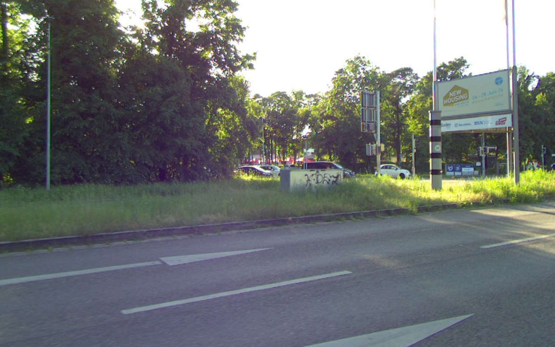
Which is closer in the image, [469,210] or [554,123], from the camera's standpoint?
[469,210]

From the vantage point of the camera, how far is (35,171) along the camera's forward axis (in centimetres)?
2127

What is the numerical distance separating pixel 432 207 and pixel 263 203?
5354 millimetres

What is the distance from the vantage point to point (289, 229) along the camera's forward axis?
8736 mm

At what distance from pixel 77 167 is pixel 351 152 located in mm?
52866

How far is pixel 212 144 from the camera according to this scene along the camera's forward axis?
30.5 metres

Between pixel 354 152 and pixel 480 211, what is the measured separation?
6727 centimetres

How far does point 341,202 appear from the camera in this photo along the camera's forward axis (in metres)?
11.6

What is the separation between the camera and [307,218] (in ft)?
32.3

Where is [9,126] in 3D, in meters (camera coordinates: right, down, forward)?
(-13.50, -2.26, 20.39)

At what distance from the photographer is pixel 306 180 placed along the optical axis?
43.9ft

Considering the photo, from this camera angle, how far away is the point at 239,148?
32.8 m

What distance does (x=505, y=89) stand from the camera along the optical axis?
16.5m

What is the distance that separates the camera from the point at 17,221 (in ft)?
23.2

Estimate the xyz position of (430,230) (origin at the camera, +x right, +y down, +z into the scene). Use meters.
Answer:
(3.03, 1.08, 8.79)

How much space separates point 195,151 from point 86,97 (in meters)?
7.37

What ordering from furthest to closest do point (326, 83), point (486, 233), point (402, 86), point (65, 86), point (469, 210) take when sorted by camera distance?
point (402, 86) → point (326, 83) → point (65, 86) → point (469, 210) → point (486, 233)

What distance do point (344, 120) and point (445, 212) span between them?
5316 centimetres

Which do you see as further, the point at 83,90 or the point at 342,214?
the point at 83,90

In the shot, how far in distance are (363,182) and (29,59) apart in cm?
2502

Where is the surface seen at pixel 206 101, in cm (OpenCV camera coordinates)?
(-547, -529, 3198)

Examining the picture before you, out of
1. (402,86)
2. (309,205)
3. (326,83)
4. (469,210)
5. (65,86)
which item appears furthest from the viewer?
(402,86)

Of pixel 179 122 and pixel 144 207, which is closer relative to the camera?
pixel 144 207
